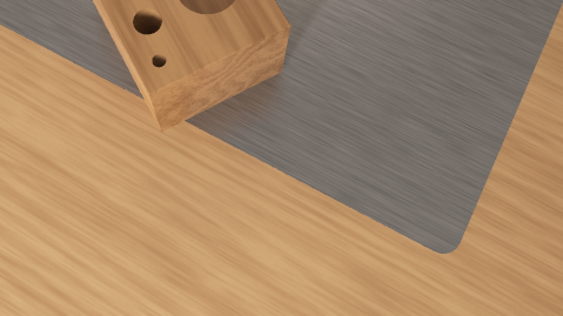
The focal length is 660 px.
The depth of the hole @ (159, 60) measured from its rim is 16 millimeters.
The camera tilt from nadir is 15 deg.
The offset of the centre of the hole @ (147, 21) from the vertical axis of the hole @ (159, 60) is 27 millimeters.
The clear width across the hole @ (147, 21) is 18 millimeters.
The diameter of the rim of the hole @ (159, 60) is 9 millimeters.
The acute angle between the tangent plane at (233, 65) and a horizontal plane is 90 deg.
